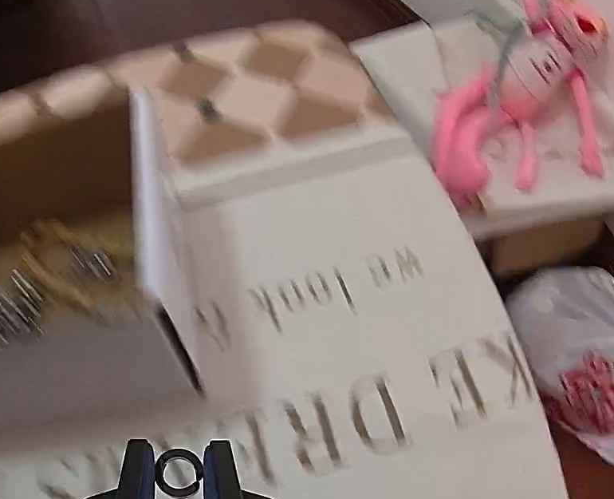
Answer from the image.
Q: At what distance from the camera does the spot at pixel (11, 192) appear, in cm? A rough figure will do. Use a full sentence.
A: The z-distance from the camera to the spot at pixel (11, 192) is 22cm.
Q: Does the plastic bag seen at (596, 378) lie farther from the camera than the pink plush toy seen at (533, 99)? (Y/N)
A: N.
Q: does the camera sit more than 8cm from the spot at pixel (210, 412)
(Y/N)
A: Y.
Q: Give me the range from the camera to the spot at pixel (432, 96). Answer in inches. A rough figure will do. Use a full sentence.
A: The spot at pixel (432, 96) has a depth from the camera of 29in.
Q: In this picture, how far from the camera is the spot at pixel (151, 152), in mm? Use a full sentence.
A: The distance between the lens and the spot at pixel (151, 152) is 183mm.
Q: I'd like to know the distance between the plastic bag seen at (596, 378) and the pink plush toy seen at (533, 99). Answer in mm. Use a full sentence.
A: The 3D distance between the plastic bag seen at (596, 378) and the pink plush toy seen at (533, 99) comes to 405mm.
